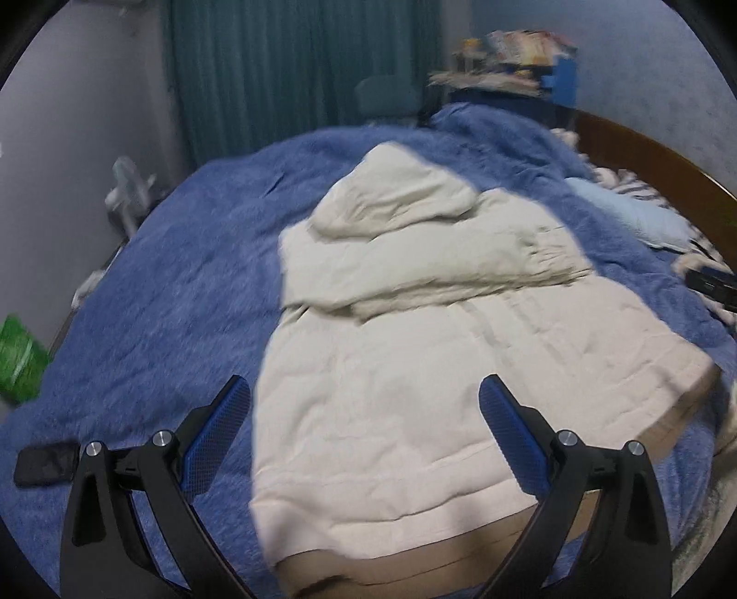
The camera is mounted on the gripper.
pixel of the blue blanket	(161, 286)
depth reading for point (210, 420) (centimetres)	8
